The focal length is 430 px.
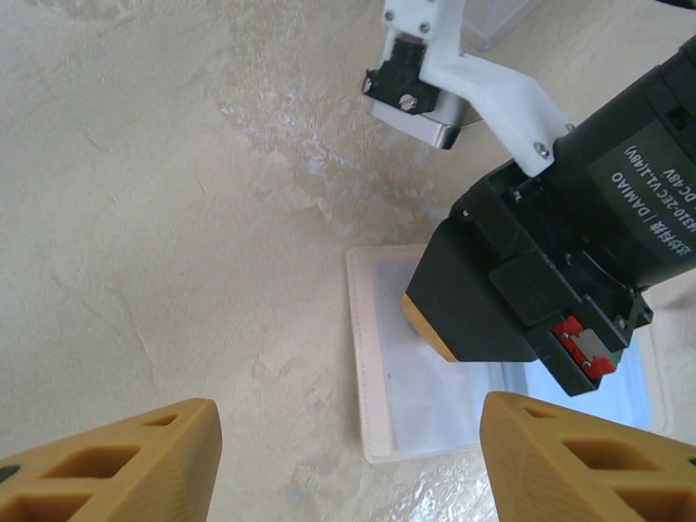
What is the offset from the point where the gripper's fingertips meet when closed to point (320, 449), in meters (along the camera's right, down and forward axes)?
(-0.012, 0.060, 0.114)

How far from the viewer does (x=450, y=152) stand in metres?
0.239

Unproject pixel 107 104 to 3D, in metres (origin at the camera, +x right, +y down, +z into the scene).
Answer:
(-0.131, -0.085, 0.233)

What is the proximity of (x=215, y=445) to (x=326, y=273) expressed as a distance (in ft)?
0.448

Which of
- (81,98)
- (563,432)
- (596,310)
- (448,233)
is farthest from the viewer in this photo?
(81,98)

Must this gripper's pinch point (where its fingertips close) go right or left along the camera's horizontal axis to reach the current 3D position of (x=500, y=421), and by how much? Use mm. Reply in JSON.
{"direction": "right", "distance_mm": 30}

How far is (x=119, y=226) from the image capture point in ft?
0.729

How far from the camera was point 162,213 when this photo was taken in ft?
0.737

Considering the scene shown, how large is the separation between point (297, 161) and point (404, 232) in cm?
7.0

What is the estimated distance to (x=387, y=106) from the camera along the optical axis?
0.158 metres

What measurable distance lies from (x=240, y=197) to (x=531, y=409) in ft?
0.603

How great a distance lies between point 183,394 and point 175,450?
15.0 centimetres

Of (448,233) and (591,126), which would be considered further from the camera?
(448,233)

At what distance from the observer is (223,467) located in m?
0.204

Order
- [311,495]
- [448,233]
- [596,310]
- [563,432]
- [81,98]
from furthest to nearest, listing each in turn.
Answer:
[81,98] → [311,495] → [448,233] → [596,310] → [563,432]

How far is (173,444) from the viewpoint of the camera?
7.2cm

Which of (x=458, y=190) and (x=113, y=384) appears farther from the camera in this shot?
(x=458, y=190)

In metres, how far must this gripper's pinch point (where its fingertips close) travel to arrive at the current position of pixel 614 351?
0.080

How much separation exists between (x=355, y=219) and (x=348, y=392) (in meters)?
0.090

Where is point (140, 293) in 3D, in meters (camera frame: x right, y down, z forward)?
(-0.104, 0.018, 0.217)

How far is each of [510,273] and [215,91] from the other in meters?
0.193

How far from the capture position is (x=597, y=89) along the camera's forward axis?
25.0 cm

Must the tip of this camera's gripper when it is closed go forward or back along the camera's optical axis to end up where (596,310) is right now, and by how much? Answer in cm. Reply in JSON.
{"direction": "forward", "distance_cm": 2.3}

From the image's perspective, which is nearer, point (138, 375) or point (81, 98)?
point (138, 375)

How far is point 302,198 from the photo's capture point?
9.04 inches

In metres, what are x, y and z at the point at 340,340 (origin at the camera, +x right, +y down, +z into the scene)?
(-0.001, 0.042, 0.218)

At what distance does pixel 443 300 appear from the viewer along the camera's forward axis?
0.165m
